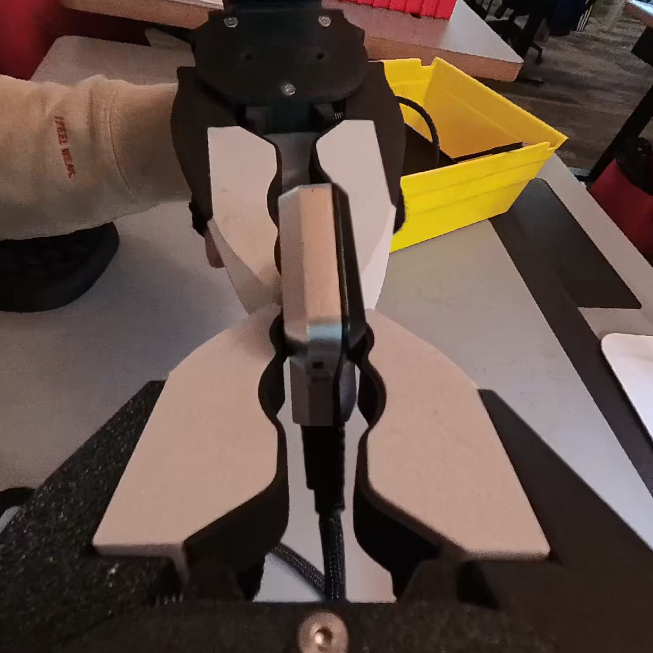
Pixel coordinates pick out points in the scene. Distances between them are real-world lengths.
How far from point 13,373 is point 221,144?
0.773ft

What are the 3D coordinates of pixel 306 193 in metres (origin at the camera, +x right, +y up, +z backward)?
(-0.005, 0.033, -0.107)

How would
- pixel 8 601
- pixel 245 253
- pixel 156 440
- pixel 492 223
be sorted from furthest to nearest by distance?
1. pixel 492 223
2. pixel 245 253
3. pixel 156 440
4. pixel 8 601

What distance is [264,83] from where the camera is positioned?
0.582 feet

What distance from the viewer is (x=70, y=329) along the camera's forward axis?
0.32m

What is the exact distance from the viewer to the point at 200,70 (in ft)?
0.58

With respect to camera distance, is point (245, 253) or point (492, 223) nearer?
point (245, 253)

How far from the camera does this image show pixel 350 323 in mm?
97

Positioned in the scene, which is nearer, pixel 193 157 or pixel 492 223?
pixel 193 157

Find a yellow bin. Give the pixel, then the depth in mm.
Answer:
(477, 171), 420 mm

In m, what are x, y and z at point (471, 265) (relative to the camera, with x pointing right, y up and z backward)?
(0.158, 0.067, -0.470)

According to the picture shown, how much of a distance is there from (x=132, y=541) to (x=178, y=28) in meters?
0.83

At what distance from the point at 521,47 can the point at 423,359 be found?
369.6 cm

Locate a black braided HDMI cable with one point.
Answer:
[334,546]

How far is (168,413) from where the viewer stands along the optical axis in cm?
8.5

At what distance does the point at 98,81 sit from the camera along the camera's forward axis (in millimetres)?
279

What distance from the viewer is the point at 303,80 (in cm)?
18.0

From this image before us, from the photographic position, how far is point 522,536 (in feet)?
0.21

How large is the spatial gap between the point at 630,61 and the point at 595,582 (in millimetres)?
5562

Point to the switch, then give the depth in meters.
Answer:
[308,259], 0.097 meters
